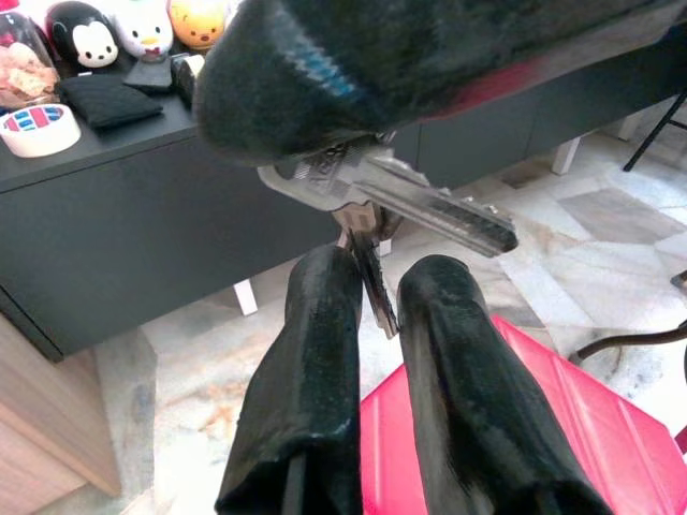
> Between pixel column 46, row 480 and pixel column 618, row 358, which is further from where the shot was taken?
Pixel column 618, row 358.
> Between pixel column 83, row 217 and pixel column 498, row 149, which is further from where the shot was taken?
Pixel column 498, row 149.
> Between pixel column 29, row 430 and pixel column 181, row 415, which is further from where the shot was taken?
Pixel column 181, row 415.
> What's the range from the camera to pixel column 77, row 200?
Roughly 22.8 inches.
